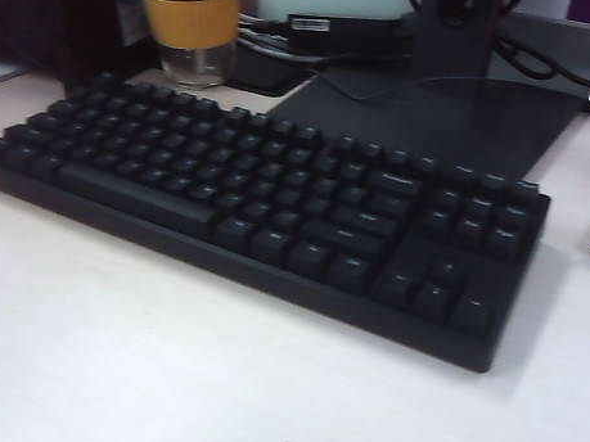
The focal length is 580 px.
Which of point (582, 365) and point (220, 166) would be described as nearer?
point (582, 365)

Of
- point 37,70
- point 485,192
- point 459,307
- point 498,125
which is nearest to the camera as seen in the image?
point 459,307

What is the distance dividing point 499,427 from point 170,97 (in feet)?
1.14

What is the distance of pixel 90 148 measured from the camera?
423mm

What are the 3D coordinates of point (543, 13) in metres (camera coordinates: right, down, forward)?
(0.239, -0.200, 0.559)

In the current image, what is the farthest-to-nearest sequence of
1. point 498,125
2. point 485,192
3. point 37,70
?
point 37,70 > point 498,125 > point 485,192

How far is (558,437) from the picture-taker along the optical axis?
0.821 feet

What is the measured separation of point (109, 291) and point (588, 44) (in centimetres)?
49.0

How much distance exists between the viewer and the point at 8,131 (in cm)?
44.9

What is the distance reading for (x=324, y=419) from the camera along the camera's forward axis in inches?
10.26

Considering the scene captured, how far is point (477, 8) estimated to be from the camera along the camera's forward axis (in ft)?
1.69

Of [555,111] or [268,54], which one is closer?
[555,111]

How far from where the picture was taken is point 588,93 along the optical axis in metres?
0.56

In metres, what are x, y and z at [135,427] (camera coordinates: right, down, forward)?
(-0.070, 0.091, 0.260)

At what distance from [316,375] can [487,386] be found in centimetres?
8.3

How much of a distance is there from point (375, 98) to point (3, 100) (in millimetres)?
349

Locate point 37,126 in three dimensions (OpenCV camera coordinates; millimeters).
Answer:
(-192, -70, 456)

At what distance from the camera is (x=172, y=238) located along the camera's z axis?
0.36 metres

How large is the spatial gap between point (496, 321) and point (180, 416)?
0.16 meters

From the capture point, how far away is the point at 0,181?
42.6 centimetres

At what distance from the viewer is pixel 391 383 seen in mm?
278

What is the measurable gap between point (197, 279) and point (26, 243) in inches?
4.59

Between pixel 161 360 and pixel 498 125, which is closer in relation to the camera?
pixel 161 360
